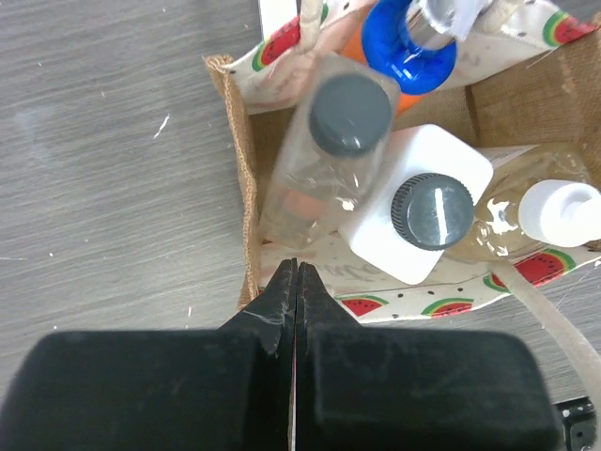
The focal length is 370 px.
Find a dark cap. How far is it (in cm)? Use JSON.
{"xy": [433, 204], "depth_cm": 16.3}
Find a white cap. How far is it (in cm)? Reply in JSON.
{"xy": [560, 210], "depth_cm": 16.5}
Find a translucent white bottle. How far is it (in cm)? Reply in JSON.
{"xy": [336, 135], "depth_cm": 15.3}
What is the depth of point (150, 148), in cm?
32.6
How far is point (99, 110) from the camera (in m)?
0.32
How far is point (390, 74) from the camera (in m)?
0.19
